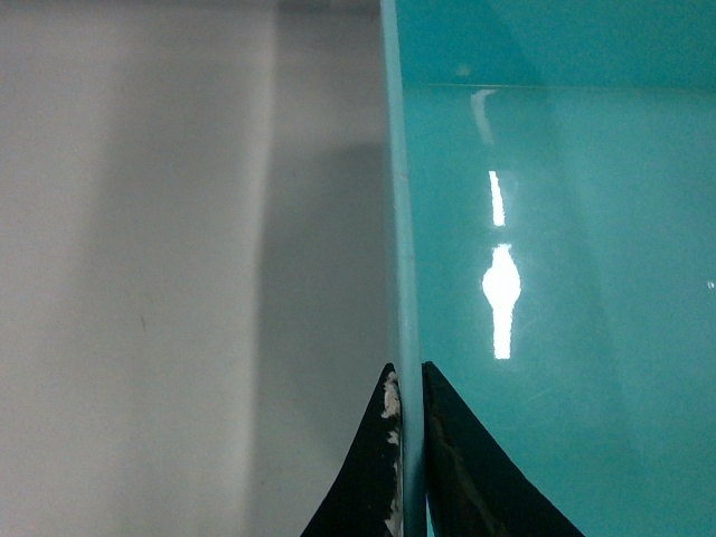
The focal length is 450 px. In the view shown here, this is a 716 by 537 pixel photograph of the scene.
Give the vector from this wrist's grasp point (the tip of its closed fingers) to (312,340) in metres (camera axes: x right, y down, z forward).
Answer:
(-0.035, 0.008, 0.116)

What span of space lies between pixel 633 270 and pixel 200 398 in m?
0.206

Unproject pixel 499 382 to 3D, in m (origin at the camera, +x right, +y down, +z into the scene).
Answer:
(0.053, 0.043, 0.182)

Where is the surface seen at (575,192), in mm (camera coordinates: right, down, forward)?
(100, -40, 216)

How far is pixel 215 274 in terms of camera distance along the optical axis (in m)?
0.227

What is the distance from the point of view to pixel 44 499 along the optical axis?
18.2cm

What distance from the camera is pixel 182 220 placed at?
0.784ft

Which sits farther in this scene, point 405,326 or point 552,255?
point 552,255

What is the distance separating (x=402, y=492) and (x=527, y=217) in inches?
6.38

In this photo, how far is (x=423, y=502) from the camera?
3.07 inches

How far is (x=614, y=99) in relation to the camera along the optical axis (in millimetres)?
235

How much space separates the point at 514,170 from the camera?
8.54 inches

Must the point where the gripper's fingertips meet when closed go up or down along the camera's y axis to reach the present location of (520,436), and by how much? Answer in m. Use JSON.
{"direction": "down", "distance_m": 0.040}

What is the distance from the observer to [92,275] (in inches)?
8.76

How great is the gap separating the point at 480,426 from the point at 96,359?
0.194 m

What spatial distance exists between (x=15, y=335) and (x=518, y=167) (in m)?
0.250

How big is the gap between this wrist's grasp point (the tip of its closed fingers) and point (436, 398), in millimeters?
19

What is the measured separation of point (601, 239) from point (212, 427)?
197mm

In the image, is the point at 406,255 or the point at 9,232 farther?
the point at 9,232

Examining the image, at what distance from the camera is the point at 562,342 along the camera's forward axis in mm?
190

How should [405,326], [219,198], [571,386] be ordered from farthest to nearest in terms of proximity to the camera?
[219,198]
[571,386]
[405,326]

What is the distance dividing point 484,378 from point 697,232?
0.132m

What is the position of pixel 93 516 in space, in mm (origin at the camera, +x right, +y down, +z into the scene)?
(-111, 97, 181)

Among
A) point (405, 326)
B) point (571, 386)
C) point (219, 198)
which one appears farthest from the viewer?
point (219, 198)

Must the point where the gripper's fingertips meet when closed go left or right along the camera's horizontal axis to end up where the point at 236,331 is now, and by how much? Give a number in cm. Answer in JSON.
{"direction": "left", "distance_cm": 7.1}

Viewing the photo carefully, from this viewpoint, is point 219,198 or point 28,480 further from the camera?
point 219,198

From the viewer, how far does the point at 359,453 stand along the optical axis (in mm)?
70
